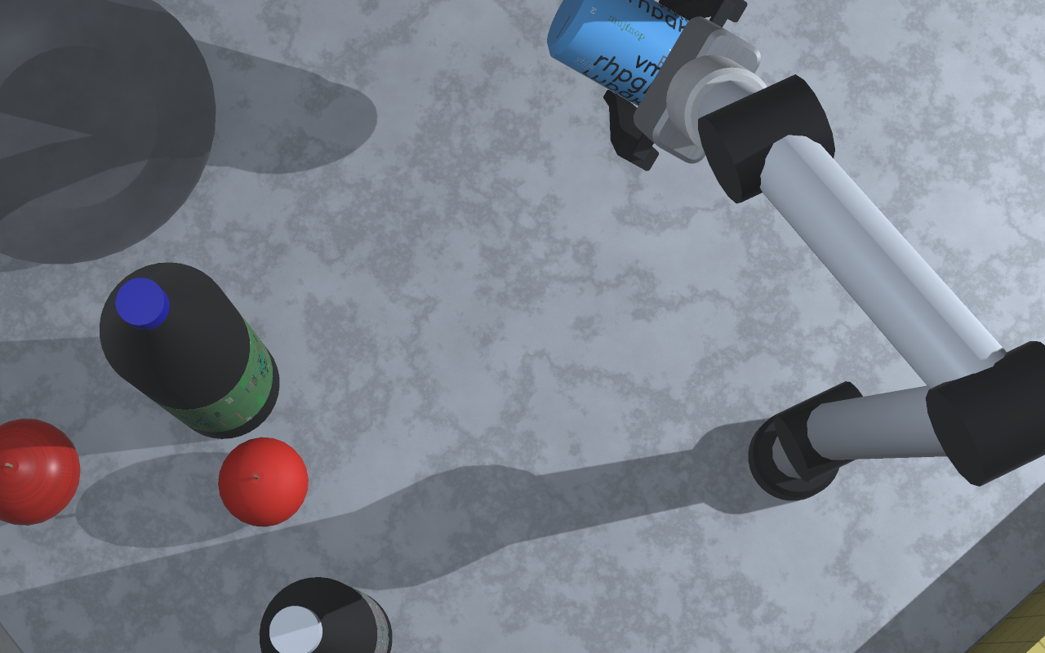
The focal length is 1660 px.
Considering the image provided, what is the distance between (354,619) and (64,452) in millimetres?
309

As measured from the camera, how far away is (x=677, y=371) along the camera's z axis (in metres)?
1.33

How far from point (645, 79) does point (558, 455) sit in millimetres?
321

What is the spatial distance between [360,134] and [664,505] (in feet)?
1.29

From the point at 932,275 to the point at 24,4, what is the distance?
85.0 centimetres

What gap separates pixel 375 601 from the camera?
4.176 feet

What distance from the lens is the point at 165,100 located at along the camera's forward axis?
4.487ft

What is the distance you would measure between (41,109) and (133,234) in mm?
141

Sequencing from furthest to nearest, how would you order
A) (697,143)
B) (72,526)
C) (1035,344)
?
(72,526), (697,143), (1035,344)

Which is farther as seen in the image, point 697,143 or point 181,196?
point 181,196

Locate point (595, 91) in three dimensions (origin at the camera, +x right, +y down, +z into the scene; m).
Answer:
(0.061, -0.196, 1.379)

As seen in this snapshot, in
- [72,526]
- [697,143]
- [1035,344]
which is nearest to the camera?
[1035,344]

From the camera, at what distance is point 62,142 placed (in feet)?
4.47

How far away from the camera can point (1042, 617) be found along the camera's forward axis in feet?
4.00

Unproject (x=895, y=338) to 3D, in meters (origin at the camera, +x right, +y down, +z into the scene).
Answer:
(0.188, 0.006, 0.836)

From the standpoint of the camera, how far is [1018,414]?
78.5 cm

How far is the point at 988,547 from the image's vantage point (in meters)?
1.31

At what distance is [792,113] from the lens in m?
0.89

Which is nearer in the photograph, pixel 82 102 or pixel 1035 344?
pixel 1035 344

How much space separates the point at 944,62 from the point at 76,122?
28.47 inches

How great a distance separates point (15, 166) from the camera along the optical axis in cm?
135.9

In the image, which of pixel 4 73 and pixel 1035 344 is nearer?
pixel 1035 344

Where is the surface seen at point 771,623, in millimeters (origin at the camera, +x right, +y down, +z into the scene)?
(194, 231, 1294)
